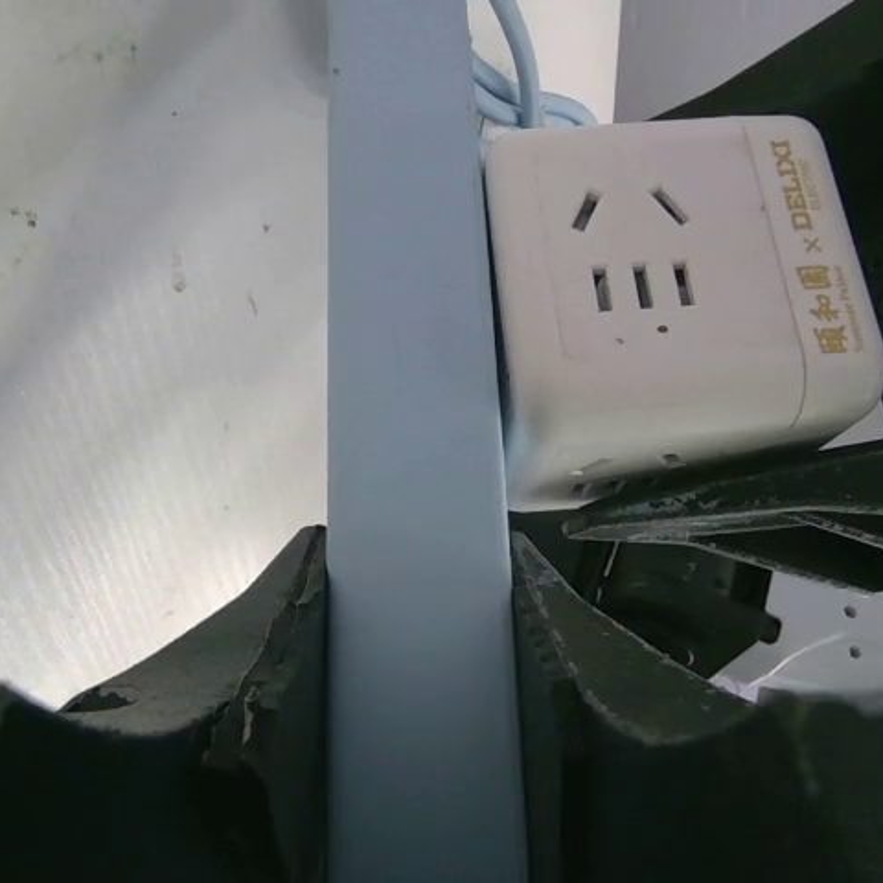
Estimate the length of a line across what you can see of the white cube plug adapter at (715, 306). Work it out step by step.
True span ≈ 6.0 cm
Edge pixels: (501, 322), (866, 296)
Apparent span = √((866 - 501)² + (322 - 296)²) = 366 px
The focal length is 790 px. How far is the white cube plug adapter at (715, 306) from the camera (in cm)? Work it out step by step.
Distance = focal length × true span / apparent span = 790 × 6.0 / 366 = 13.0 cm
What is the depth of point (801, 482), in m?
0.134
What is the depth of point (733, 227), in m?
0.132
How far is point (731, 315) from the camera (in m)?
0.126
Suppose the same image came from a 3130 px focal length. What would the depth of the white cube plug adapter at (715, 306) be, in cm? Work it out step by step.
Distance = focal length × true span / apparent span = 3130 × 6.0 / 366 = 51.3 cm
